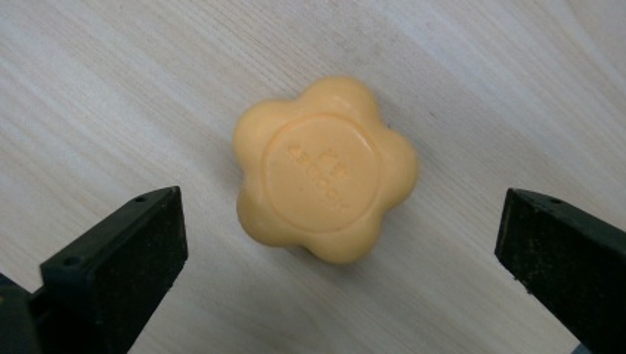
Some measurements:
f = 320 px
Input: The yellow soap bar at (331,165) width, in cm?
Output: Approx. 5.8 cm.
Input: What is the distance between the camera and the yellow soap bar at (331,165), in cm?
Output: Approx. 10.3 cm.
